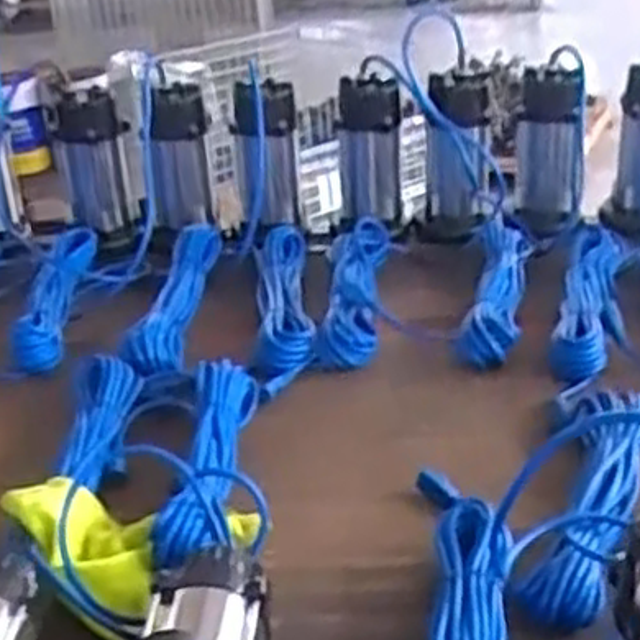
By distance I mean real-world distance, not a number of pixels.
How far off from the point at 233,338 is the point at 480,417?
1.557 feet

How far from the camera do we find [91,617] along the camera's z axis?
2.777 feet

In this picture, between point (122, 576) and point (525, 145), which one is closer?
point (122, 576)

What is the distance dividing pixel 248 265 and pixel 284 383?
1.100 ft

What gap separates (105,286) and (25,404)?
0.303m

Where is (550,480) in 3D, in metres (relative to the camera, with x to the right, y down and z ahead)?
(0.225, 0.157, 1.055)

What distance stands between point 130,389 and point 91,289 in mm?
352

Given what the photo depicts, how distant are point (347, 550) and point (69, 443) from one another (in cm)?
31.2

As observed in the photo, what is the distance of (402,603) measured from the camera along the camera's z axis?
2.949 feet

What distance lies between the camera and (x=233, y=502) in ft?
3.309

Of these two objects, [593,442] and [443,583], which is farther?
[593,442]

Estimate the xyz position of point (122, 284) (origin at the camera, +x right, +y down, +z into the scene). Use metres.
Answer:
(-0.267, -0.046, 1.479)

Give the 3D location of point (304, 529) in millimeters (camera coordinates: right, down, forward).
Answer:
(-15, 198, 1013)

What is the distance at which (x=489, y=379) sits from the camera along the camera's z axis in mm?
1220

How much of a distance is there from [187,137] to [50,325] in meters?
0.341

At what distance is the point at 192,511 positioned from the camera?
92.4 centimetres

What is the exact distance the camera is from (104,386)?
3.793ft

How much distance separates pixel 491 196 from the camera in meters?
1.542

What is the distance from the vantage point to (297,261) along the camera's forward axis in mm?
1478

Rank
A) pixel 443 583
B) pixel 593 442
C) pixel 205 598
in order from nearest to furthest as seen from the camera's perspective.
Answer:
pixel 205 598
pixel 443 583
pixel 593 442

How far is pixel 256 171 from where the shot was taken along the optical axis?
1.505 meters

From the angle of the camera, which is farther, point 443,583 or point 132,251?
point 132,251

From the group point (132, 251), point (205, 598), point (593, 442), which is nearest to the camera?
point (205, 598)
